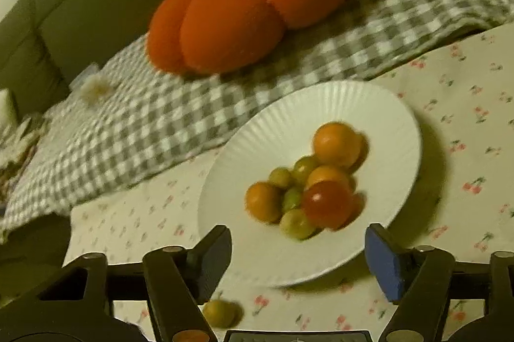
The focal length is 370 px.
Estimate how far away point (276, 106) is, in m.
0.390
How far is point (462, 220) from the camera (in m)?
0.246
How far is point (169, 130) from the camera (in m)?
0.472
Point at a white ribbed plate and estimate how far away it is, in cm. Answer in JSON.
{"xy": [278, 136], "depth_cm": 38.0}
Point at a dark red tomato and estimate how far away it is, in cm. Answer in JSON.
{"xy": [326, 203], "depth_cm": 26.6}
